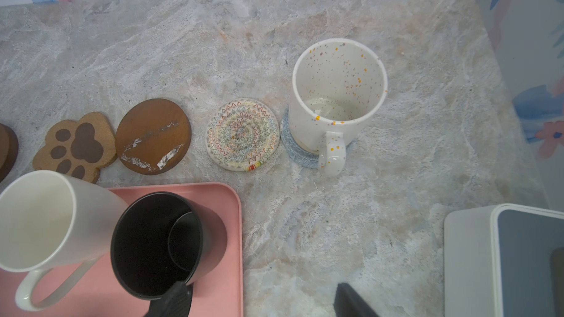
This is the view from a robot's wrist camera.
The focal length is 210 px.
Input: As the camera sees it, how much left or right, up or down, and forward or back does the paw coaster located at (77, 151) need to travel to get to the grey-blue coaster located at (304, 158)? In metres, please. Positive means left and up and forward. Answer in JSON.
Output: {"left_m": -0.336, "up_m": -0.011, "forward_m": -0.027}
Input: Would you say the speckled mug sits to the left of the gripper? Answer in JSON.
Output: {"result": false}
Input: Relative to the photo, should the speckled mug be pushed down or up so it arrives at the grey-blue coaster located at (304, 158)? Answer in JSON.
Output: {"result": "down"}
